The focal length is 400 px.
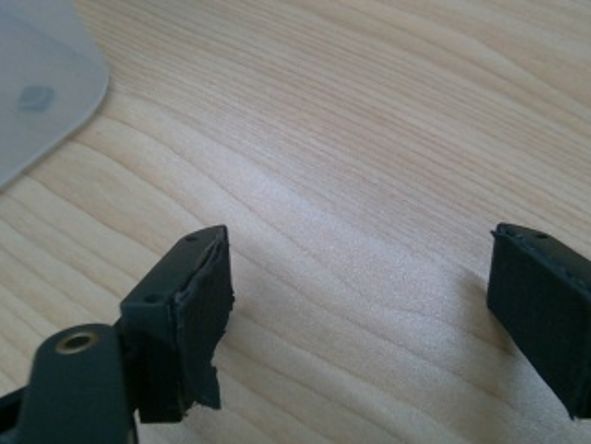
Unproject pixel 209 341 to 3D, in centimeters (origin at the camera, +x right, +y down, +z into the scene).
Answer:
(-1.6, 2.3, 7.7)

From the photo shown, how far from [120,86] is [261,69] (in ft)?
0.174

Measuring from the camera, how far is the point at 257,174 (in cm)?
12.9

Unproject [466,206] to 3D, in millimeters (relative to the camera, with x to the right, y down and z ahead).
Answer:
(51, -5, 115)

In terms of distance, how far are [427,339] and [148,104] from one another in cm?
12.3

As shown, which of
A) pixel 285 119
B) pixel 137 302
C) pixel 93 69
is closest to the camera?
pixel 137 302

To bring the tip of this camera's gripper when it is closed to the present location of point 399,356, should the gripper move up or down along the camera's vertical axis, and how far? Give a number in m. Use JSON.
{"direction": "down", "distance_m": 0.024}

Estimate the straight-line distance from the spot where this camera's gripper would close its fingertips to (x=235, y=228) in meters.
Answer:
0.036

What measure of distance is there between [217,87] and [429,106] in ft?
0.254

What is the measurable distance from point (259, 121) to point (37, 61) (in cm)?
9.9

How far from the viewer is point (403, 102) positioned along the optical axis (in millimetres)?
138

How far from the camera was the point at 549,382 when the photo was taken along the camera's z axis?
0.223 ft

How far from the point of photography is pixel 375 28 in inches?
6.30

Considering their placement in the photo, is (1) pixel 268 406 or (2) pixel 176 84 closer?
(1) pixel 268 406

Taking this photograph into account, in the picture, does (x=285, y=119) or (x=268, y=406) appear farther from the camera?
(x=285, y=119)

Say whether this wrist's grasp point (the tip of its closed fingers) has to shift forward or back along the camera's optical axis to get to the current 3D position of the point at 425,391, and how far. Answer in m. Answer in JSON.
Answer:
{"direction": "back", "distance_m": 0.019}

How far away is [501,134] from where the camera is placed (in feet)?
0.419

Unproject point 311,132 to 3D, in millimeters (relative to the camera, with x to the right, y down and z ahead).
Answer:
(6, -30, 135)

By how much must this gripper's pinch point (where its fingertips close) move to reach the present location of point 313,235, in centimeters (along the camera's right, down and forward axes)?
(-1.2, -0.5, 0.4)

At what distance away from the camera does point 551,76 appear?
5.45 inches

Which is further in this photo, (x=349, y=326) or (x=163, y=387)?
(x=349, y=326)

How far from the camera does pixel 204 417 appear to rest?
95 mm

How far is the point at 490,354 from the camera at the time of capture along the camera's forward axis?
94 mm

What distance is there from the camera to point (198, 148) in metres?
0.136

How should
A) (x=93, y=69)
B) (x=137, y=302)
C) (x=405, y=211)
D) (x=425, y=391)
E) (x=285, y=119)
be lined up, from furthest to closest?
(x=93, y=69), (x=285, y=119), (x=405, y=211), (x=425, y=391), (x=137, y=302)

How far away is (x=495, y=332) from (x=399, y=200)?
0.146 ft

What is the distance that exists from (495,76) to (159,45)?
5.18 inches
